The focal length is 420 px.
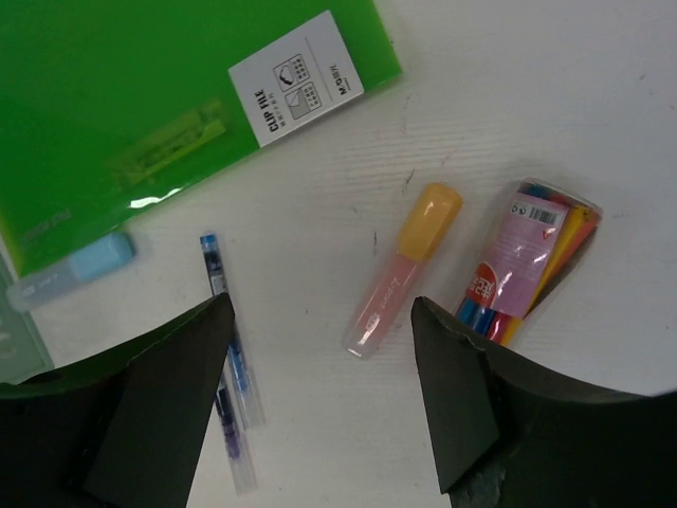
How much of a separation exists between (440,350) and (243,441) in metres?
0.245

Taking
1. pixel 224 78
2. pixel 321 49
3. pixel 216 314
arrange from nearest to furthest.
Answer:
pixel 216 314 < pixel 321 49 < pixel 224 78

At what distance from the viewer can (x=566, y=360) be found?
0.815ft

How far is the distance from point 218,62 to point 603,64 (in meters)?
0.220

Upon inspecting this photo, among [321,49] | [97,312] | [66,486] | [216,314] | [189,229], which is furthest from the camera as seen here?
[97,312]

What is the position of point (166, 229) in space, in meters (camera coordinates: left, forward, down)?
(0.121, 0.290, -0.022)

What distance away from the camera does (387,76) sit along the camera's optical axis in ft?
0.769

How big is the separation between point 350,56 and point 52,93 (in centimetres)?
21.2

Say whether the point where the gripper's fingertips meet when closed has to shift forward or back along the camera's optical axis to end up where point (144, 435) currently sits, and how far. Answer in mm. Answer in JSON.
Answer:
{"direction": "back", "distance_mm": 66}

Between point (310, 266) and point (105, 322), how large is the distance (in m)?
0.172

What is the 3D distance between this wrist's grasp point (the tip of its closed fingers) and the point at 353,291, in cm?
12.1

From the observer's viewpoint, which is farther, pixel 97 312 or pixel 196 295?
pixel 97 312

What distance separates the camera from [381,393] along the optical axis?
0.277 m

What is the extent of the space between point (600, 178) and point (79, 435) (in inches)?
10.16

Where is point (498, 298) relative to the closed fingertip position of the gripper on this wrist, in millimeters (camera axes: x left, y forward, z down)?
(-88, 62, 3)

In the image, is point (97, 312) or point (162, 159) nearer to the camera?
point (162, 159)

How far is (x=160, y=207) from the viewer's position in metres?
0.289

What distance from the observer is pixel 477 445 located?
8.2 centimetres

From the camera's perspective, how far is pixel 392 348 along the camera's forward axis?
0.270 m

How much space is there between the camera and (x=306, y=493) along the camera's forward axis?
30.3 cm

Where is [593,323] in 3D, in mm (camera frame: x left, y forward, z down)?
(-150, 242, 37)

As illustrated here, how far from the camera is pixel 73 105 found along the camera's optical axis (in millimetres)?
283

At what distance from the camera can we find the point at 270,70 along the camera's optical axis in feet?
0.807

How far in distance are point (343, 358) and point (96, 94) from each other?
0.245 meters

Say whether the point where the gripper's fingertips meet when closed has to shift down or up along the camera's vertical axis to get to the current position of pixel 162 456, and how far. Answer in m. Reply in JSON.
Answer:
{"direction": "down", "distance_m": 0.028}

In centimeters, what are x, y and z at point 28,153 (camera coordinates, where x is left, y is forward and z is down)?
(22.6, 29.7, -7.7)
